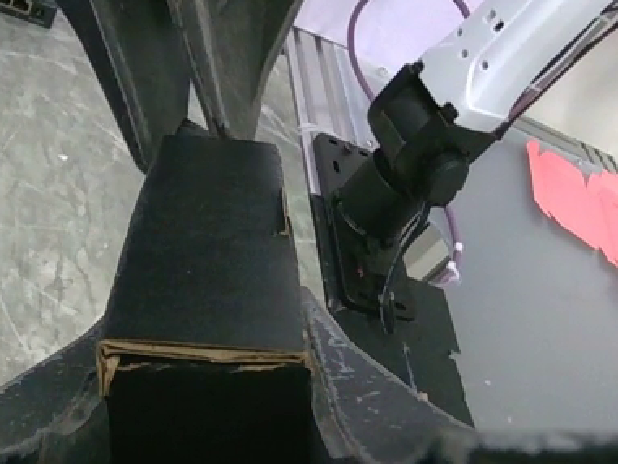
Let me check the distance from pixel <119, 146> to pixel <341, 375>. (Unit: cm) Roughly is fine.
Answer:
46
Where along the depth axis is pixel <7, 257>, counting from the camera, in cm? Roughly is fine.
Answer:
41
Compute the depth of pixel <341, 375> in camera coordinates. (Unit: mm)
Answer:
96
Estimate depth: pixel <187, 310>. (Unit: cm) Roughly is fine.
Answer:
10
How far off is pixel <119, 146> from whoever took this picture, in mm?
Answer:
528
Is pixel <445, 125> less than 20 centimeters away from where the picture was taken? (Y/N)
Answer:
N
